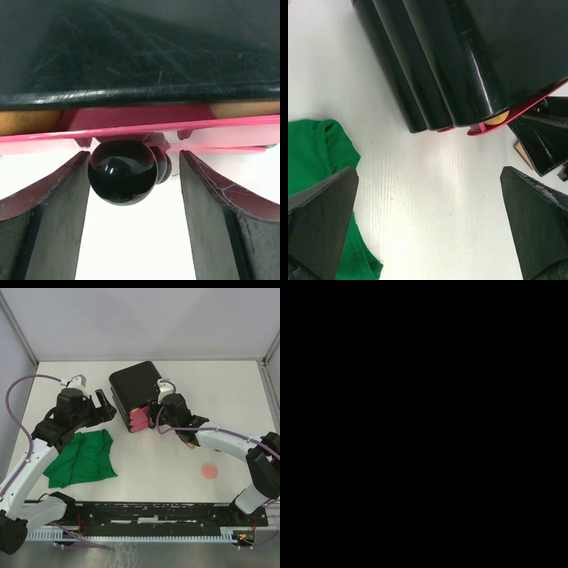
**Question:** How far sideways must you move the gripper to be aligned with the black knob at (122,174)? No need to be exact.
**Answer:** Left 4 millimetres.

